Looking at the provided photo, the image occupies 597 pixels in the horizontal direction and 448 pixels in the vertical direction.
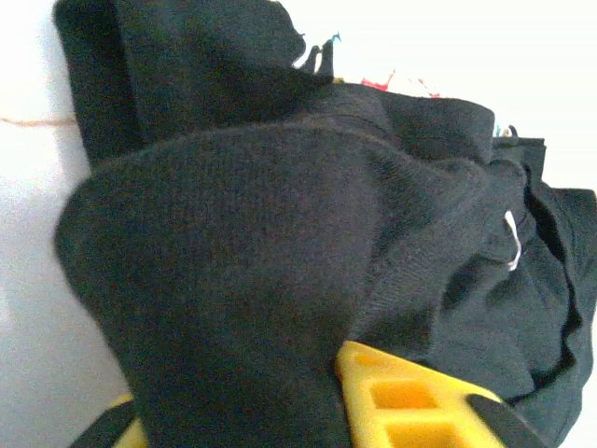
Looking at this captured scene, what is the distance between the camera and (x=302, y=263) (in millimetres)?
65

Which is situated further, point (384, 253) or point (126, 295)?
point (384, 253)

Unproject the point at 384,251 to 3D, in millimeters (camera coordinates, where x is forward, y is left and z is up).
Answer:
(93, -22, -7)

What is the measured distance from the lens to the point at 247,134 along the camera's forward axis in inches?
2.45

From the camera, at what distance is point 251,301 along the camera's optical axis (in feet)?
0.197

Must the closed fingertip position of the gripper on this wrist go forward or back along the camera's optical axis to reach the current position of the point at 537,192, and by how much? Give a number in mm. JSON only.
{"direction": "forward", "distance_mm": 193}

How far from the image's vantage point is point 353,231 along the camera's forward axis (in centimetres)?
7.3

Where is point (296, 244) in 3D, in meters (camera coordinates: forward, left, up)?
(0.064, 0.001, -0.004)

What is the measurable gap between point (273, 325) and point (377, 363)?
0.028 meters

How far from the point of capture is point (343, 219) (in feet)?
0.234

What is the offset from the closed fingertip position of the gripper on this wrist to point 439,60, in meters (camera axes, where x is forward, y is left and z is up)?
(0.105, -0.075, 0.124)

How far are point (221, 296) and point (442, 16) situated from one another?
21.2 centimetres

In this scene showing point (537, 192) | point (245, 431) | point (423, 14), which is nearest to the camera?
point (245, 431)

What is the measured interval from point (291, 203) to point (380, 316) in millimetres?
52

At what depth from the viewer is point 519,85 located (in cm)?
30.0

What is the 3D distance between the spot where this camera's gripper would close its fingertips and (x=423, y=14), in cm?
18.0

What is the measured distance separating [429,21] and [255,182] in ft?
0.589

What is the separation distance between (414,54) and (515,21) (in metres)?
0.183

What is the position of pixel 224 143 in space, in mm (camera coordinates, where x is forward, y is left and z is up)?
(60, 12, 13)

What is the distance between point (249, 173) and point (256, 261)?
0.58 inches

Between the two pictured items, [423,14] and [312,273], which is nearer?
[312,273]

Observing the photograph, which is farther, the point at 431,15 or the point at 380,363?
the point at 431,15

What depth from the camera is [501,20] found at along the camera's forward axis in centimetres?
27.0

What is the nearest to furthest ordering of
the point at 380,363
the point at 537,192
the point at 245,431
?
the point at 245,431, the point at 380,363, the point at 537,192

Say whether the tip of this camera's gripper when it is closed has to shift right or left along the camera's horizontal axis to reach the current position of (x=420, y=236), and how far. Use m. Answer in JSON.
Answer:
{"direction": "right", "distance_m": 0.031}

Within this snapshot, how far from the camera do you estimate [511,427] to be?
0.183 ft

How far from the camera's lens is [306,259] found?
0.213 ft
